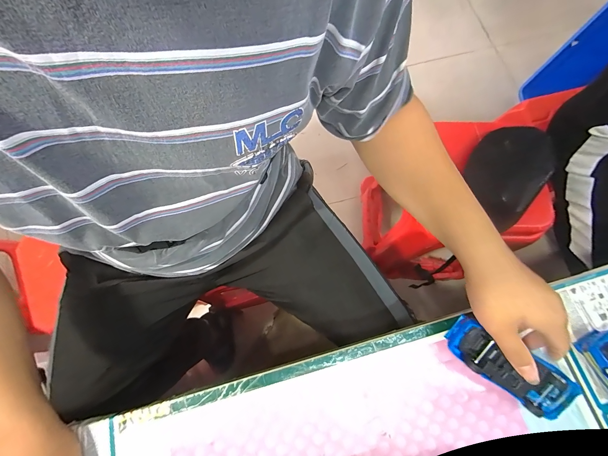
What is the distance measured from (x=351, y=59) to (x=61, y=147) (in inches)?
8.98

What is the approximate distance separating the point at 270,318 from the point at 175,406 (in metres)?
0.736

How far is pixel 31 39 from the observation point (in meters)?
0.131

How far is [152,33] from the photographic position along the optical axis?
0.150 m

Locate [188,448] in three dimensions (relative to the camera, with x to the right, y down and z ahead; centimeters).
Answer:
(-13.7, 26.1, 31.9)

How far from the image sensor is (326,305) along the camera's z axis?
471 mm

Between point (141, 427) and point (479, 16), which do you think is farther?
point (479, 16)

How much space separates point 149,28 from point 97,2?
23 mm

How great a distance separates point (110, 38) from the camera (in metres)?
0.143

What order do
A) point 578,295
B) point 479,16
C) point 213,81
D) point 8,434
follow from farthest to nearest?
1. point 479,16
2. point 578,295
3. point 8,434
4. point 213,81

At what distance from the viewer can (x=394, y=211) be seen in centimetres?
111.7

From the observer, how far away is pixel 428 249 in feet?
2.298

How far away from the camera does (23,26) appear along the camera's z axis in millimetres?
127

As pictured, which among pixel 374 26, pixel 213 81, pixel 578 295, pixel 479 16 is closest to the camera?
pixel 213 81

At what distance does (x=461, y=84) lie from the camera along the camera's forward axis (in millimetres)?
1503

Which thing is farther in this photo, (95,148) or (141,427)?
(141,427)

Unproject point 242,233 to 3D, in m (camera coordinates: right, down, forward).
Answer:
(-0.088, 0.008, 0.384)

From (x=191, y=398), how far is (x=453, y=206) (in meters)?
0.388

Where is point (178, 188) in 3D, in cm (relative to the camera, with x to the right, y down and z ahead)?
(-12.1, -3.9, 26.2)

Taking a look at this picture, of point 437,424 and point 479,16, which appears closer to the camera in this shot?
point 437,424

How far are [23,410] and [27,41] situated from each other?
36.7 cm

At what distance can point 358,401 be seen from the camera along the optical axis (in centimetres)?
33.3

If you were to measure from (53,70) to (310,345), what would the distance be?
112.0cm
